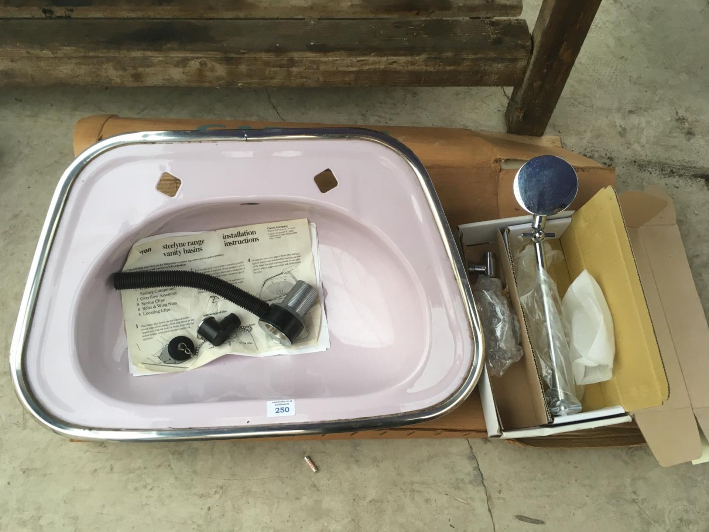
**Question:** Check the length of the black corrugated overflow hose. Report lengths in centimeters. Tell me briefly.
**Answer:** 19.9 cm or so.

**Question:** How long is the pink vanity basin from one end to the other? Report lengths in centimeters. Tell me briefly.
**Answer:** Somewhere around 53.4 cm.

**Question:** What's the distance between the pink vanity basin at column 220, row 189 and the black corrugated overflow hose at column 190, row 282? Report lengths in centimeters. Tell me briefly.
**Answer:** They're about 12.7 cm apart.

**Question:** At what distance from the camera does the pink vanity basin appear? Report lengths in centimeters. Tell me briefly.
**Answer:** 75.4 cm, roughly.

